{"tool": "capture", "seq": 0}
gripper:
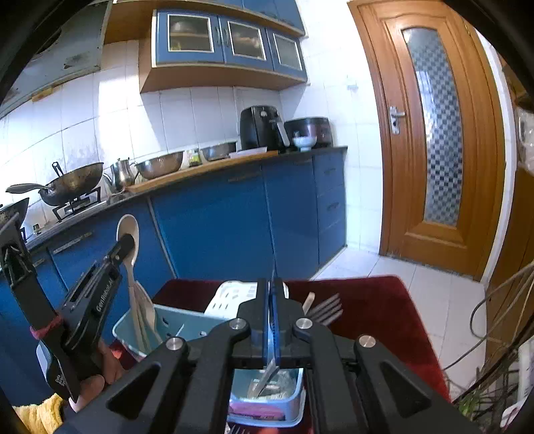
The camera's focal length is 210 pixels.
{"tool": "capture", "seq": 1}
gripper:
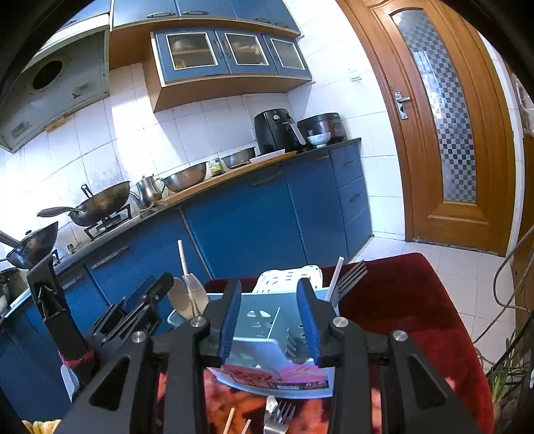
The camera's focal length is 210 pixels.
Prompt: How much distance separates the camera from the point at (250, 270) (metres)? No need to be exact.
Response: approximately 0.83 m

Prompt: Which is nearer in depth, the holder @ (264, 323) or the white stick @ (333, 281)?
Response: the white stick

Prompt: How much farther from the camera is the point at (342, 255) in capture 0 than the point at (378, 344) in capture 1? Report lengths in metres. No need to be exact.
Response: 1.42 m

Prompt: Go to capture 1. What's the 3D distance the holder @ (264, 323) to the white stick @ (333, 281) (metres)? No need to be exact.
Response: approximately 0.11 m

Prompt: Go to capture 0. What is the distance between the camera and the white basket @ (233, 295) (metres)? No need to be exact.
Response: approximately 0.29 m

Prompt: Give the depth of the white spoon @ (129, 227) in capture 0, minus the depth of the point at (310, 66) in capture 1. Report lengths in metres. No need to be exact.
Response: -0.97 m

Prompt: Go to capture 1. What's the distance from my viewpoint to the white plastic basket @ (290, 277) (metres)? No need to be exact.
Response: approximately 0.32 m

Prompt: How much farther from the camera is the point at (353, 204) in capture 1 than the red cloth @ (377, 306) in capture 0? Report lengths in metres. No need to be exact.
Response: 0.97 m

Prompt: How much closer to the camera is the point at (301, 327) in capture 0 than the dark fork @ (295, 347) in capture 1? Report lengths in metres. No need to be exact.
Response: 0.09 m

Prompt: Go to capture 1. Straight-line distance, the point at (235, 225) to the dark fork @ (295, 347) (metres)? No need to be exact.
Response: approximately 0.63 m

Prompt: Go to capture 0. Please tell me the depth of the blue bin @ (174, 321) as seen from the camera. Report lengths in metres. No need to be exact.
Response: approximately 0.20 m

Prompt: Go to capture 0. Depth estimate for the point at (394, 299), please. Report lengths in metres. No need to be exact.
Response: approximately 0.32 m

